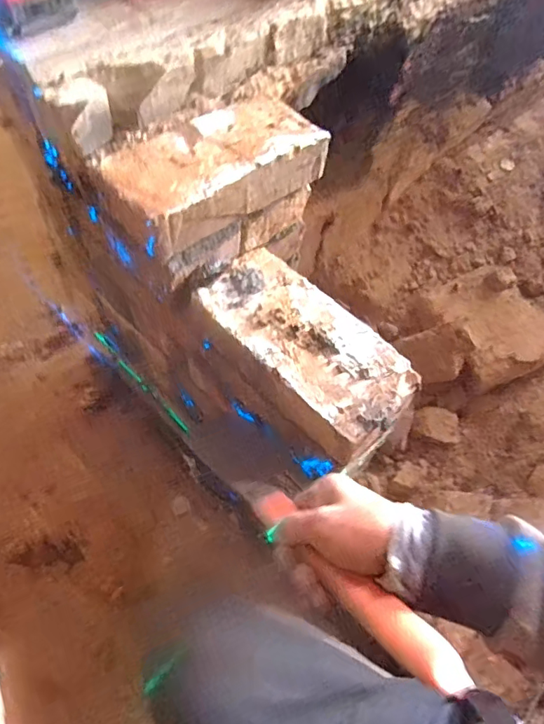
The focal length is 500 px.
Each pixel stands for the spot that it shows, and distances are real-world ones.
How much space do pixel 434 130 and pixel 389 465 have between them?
74.4 centimetres

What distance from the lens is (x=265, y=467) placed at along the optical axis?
2.072 ft

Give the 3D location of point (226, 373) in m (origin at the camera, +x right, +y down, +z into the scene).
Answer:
(-0.050, 0.013, 0.555)

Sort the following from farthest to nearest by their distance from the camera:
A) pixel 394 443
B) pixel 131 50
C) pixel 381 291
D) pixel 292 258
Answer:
1. pixel 381 291
2. pixel 394 443
3. pixel 292 258
4. pixel 131 50

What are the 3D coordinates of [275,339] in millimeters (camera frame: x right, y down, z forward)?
(3, -22, 481)

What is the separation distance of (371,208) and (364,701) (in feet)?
3.02

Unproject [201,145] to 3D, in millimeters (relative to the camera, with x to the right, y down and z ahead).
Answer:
(-74, -228, 528)

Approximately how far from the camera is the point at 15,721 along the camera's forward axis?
0.69 metres

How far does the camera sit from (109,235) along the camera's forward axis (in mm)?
562

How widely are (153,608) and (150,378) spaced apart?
0.36 meters

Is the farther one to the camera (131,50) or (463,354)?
(463,354)

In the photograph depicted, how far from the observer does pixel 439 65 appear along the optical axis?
95.1cm

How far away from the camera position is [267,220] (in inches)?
23.40

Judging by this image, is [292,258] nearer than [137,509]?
Yes

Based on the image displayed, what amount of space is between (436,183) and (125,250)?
0.88 metres

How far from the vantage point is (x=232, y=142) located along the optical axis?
0.54m

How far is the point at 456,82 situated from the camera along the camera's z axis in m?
1.08

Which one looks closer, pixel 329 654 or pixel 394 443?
pixel 329 654

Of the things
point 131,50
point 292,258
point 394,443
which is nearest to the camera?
point 131,50

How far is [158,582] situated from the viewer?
80.1 cm

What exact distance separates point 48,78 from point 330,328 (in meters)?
0.36

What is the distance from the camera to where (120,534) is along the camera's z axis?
83.9 centimetres

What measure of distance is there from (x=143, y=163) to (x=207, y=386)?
0.27 metres
